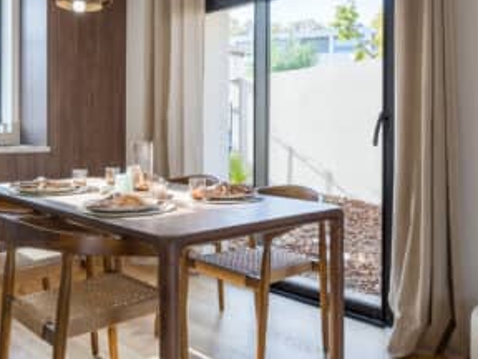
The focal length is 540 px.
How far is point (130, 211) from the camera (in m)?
2.057
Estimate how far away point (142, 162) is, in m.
2.719
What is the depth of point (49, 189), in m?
2.627
